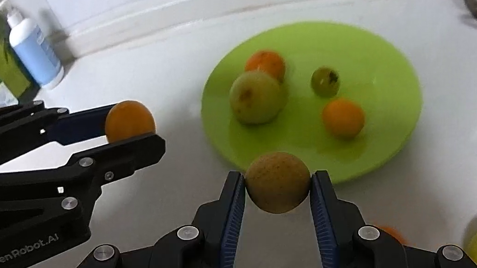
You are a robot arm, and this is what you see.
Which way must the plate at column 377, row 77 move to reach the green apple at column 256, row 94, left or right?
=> Left
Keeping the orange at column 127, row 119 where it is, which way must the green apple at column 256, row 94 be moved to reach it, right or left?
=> Left
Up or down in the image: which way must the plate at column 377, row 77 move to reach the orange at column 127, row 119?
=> Down
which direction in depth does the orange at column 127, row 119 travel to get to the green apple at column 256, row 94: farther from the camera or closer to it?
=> Farther
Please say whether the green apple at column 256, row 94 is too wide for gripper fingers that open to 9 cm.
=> No
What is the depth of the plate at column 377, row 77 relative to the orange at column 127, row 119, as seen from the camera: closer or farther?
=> Farther
